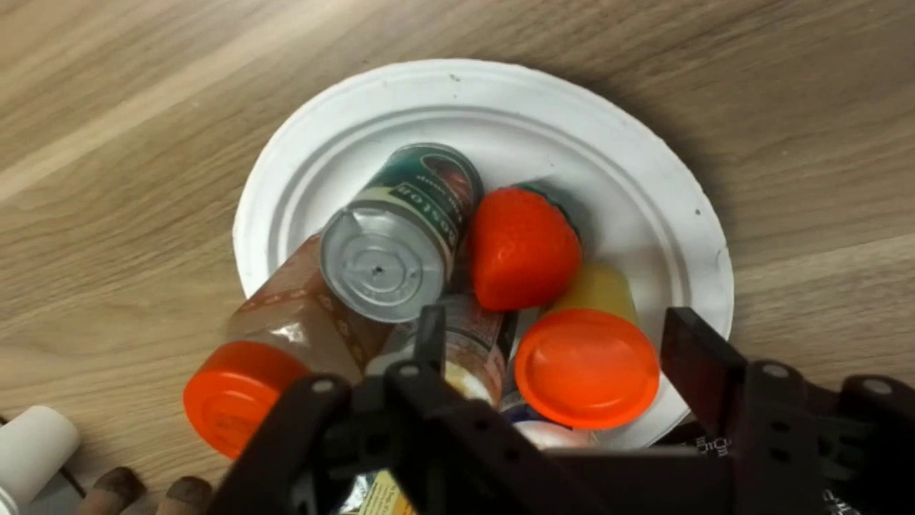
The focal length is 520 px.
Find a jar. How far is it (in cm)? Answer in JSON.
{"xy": [304, 342], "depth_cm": 16.3}
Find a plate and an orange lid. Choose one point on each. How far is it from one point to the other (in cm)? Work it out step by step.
Plate: at (458, 84), depth: about 18.0 cm
Orange lid: at (590, 368), depth: about 18.5 cm
Gap in the image plane: about 10.9 cm
Depth gap = 18.5 - 18.0 = 0.5 cm
Distance = sqrt(gap in the image plane^2 + depth gap^2) = sqrt(10.9^2 + 0.5^2) = 10.9 cm
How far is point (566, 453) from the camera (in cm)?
9.9
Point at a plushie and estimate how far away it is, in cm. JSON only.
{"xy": [525, 250], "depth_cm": 17.9}
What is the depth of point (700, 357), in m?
0.139
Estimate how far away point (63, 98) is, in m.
0.250
